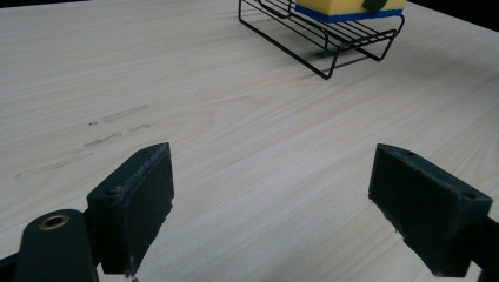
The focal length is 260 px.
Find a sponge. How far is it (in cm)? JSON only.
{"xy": [338, 14], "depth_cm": 26.8}
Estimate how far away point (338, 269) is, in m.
0.153
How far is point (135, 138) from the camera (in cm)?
21.3
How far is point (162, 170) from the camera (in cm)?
9.0
